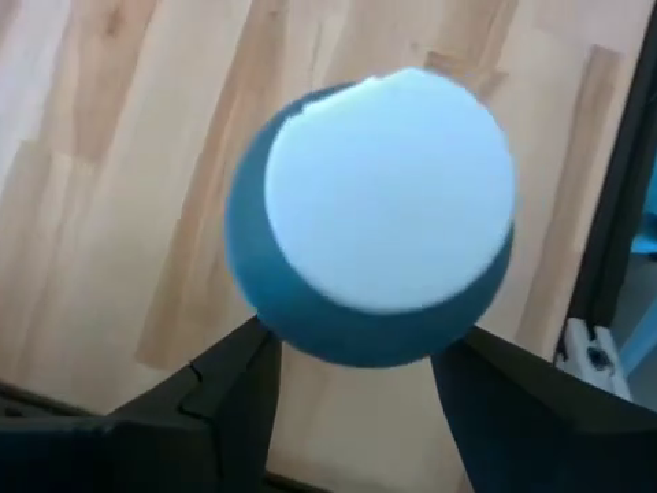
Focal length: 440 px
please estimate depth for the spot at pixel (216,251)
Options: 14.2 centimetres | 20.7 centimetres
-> 20.7 centimetres
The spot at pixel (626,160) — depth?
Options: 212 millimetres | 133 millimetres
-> 212 millimetres
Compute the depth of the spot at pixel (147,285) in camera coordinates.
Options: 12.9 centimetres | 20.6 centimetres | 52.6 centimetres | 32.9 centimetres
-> 20.6 centimetres
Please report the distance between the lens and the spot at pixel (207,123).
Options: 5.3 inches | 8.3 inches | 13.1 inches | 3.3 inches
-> 8.3 inches
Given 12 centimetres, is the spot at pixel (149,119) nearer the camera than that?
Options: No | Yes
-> No
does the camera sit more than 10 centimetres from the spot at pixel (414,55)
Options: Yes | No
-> Yes
